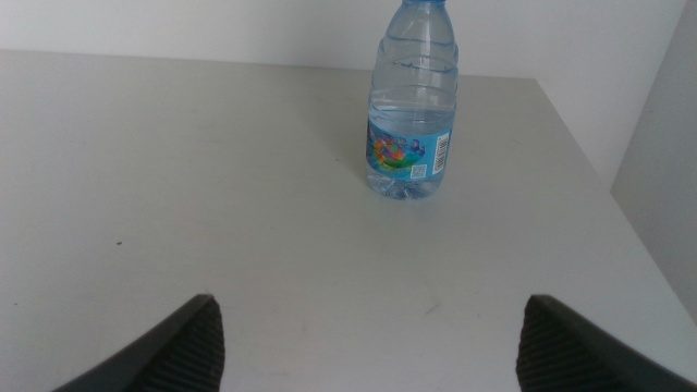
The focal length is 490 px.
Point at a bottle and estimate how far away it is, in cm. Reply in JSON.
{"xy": [412, 97], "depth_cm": 34.3}
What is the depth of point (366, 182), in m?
0.412
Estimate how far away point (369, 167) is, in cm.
39.0
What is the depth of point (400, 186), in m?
0.380
